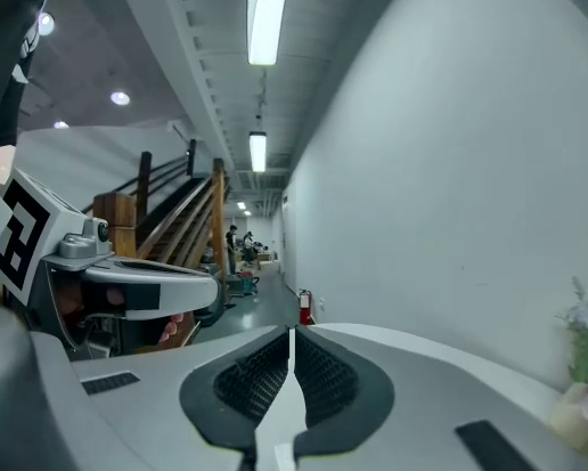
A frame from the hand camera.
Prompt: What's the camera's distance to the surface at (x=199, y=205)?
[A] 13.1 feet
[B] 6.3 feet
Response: B

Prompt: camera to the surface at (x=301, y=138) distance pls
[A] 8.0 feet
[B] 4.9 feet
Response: A

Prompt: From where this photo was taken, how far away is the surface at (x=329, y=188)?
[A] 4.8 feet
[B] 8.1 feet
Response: A

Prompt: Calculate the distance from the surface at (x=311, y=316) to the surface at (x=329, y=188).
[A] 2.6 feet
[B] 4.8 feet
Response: B

